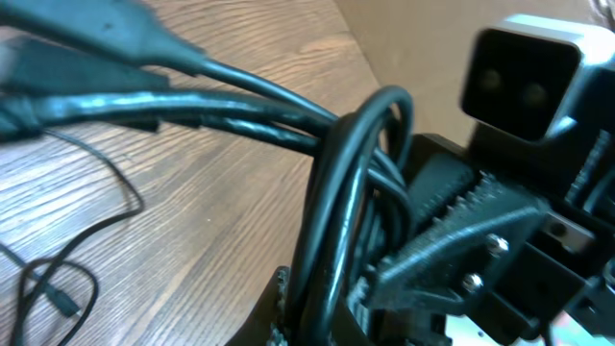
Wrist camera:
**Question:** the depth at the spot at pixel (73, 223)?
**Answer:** 284 millimetres

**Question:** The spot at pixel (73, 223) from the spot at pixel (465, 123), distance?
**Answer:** 800 millimetres

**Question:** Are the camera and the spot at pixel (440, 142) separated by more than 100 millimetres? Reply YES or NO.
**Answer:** YES

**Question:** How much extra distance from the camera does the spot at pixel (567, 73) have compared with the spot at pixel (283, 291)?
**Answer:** 35 millimetres

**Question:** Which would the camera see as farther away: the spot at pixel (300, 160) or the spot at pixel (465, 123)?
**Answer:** the spot at pixel (465, 123)

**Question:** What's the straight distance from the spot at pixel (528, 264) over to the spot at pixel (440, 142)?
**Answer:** 69 millimetres

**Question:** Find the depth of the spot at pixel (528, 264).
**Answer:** 139 millimetres

